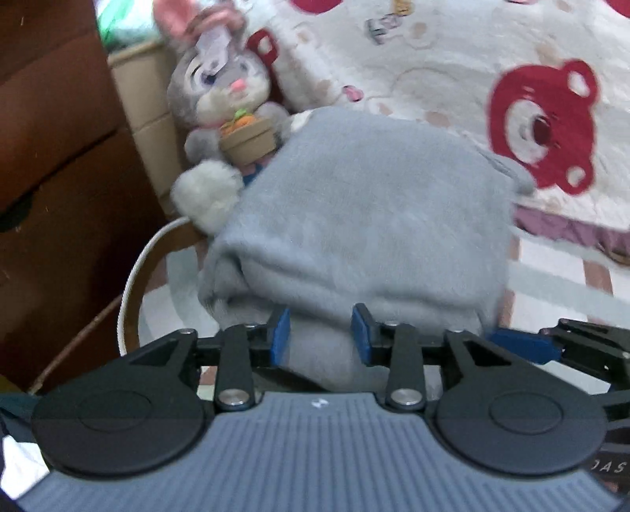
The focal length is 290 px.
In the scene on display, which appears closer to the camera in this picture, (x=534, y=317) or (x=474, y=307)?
(x=474, y=307)

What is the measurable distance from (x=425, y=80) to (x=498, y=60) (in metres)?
0.138

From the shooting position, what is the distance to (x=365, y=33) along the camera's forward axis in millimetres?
424

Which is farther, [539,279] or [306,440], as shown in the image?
[539,279]

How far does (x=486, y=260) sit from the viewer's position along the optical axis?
17.1 centimetres

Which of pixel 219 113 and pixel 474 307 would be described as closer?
pixel 474 307

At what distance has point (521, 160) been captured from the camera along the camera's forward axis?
1.339 feet

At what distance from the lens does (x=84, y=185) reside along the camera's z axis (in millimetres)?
239

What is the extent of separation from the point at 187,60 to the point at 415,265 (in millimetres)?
483

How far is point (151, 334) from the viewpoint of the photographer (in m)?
0.280

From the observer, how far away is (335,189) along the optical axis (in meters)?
0.189

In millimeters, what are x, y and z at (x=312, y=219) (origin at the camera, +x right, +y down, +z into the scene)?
(-4, -14, 175)

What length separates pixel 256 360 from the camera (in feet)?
0.298

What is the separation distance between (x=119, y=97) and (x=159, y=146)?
0.915 ft

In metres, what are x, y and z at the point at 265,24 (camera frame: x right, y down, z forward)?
(-0.108, -0.443, 0.472)

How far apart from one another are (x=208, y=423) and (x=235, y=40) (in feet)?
1.784

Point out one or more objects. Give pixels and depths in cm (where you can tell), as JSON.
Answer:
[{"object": "white cable", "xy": [133, 275]}, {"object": "dark wooden cabinet", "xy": [59, 177]}, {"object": "plush rabbit", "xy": [224, 98], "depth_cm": 41.3}, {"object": "checked sheet", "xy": [558, 284], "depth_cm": 33.8}, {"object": "grey knit sweater", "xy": [365, 220], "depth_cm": 17.8}]

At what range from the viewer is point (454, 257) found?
169 millimetres
